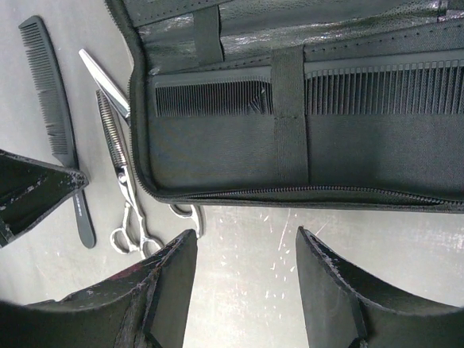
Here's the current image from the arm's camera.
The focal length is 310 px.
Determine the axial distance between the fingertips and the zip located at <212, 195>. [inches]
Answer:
1.8 inches
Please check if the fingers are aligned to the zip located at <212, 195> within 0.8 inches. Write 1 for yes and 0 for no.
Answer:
0
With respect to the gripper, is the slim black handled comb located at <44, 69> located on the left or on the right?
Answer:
Left
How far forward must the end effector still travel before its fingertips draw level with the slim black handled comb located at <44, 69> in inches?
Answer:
6.7 inches
